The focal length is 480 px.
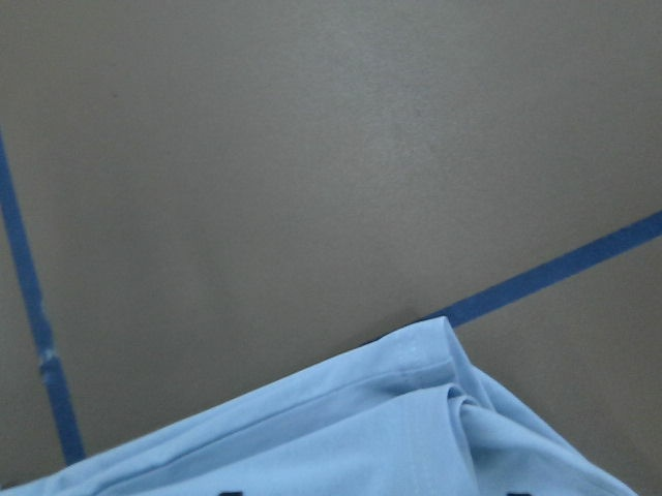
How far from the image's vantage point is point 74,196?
10.10 inches

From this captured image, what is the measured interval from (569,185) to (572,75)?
61 mm

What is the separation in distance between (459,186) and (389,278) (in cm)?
5.7

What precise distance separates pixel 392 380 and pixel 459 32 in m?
0.19

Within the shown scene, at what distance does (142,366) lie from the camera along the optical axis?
226 millimetres

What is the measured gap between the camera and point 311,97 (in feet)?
0.84

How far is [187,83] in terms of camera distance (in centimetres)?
26.9

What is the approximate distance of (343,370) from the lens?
8.12 inches

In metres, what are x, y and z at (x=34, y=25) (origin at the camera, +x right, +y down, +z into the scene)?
(-0.185, -0.138, 0.295)

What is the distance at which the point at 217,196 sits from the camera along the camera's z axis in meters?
0.25

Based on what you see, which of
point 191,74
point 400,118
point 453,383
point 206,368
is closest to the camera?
point 453,383

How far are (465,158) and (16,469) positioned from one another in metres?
0.26

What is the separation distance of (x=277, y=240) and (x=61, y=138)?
0.14 m

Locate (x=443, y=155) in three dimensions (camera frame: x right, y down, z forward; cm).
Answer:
(5.5, -4.5, 23.9)

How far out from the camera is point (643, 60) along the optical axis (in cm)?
24.1

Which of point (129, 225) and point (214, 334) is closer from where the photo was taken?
point (214, 334)

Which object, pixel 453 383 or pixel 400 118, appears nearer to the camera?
pixel 453 383

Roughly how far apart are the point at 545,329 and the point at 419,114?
12.1 cm

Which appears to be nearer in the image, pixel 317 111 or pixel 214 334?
pixel 214 334

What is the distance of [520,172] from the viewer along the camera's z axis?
23.2cm

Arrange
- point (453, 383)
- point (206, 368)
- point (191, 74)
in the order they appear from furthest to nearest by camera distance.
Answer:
point (191, 74), point (206, 368), point (453, 383)

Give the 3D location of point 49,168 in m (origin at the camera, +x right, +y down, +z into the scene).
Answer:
(-0.156, -0.043, 0.264)

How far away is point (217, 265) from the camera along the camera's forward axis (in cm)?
23.6
